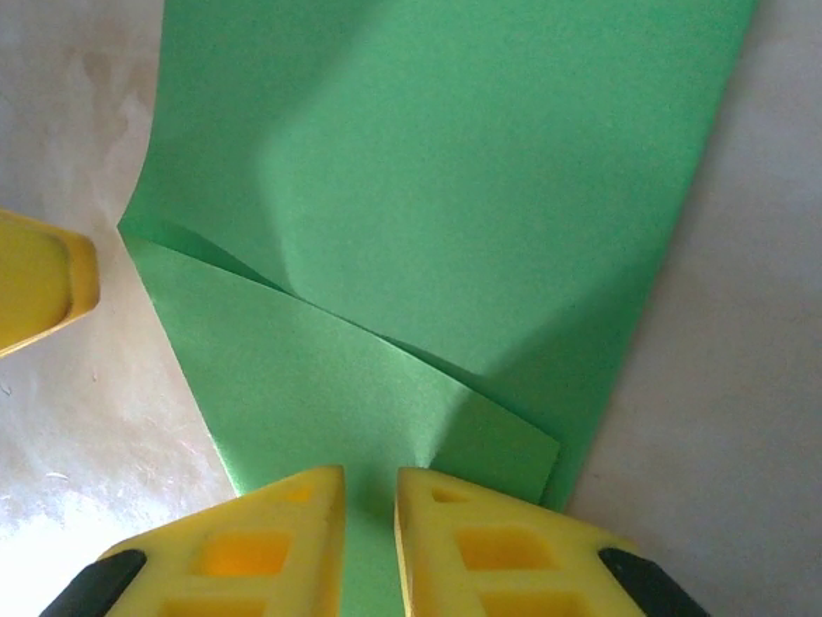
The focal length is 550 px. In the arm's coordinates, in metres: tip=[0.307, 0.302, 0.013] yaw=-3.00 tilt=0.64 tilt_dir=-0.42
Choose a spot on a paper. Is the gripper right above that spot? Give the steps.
Paper: pixel (486, 154)
Where the gripper would land: (381, 491)
Offset right in the image ≈ 0.017 m
Offset up in the image ≈ 0.055 m
Image right, in the arm's axes = (cos(yaw), sin(yaw)) = (cos(-3.00), sin(-3.00)) = (-0.990, -0.141)
Image up, in the arm's axes = (-sin(yaw), cos(yaw)) = (0.141, -0.990)
Move = offset right * image right + offset up * image up = 0.017 * (-0.990, -0.141) + 0.055 * (0.141, -0.990) = (-0.009, -0.057) m
Goal = tip + move = (0.307, 0.302) + (-0.009, -0.057) = (0.298, 0.245) m
Length of the move = sqrt((-0.009)^2 + (-0.057)^2) = 0.058 m
Lined up (within 0.02 m)? 0.058 >= 0.02, so no
